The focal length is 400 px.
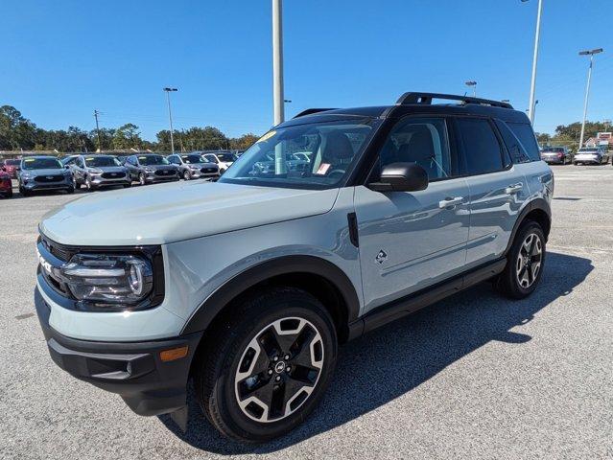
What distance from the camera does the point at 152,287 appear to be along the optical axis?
180cm

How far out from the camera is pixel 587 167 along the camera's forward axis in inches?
1300

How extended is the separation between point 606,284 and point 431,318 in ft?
8.25

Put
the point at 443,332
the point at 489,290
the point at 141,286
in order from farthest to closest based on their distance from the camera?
the point at 489,290, the point at 443,332, the point at 141,286

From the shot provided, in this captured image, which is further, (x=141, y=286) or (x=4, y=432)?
(x=4, y=432)

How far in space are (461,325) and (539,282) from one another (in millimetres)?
1655

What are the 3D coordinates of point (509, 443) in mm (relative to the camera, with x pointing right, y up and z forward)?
(1108, -1163, 2205)

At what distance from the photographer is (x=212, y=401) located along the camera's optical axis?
2035mm

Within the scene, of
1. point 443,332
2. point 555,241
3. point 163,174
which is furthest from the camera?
point 163,174

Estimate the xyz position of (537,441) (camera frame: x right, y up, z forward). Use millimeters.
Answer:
(1264, -1157, 2213)

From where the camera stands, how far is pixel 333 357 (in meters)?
2.48

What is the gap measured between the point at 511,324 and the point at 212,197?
9.58 ft

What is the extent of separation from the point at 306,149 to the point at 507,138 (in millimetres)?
2182

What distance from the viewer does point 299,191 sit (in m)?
2.49

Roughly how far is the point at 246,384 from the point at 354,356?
4.10ft

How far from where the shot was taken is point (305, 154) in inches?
123

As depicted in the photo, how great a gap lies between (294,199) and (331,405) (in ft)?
4.41

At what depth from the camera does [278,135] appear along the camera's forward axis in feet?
11.5

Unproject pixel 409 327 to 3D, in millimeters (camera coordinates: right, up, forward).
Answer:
(932, -884, 3674)

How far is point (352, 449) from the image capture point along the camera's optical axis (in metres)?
2.19

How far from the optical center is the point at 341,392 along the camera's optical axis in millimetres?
2717

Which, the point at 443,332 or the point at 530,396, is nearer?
the point at 530,396

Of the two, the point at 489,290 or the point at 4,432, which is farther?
the point at 489,290
